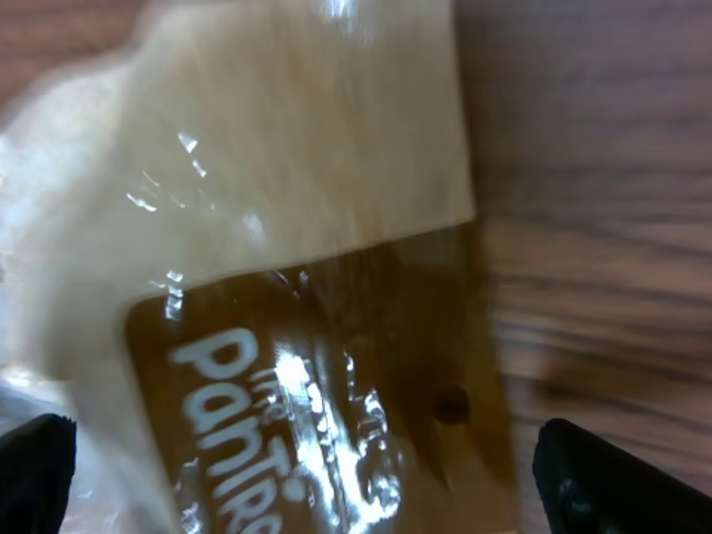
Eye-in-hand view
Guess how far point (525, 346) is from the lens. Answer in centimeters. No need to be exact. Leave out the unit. 10
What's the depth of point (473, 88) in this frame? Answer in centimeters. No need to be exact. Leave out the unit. 8
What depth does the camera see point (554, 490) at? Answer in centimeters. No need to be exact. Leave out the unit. 9
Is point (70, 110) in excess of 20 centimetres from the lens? no
